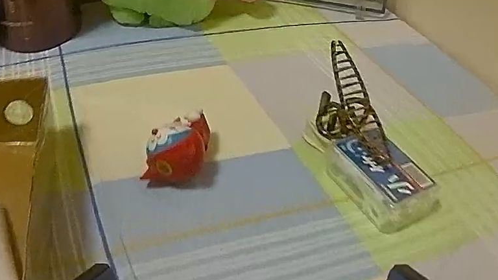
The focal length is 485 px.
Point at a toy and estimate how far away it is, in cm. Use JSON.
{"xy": [178, 149], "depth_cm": 35.2}
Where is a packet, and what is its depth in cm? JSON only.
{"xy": [379, 182], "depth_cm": 35.3}
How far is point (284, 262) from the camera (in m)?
0.329
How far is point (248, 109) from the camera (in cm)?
46.1
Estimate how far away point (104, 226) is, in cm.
33.9
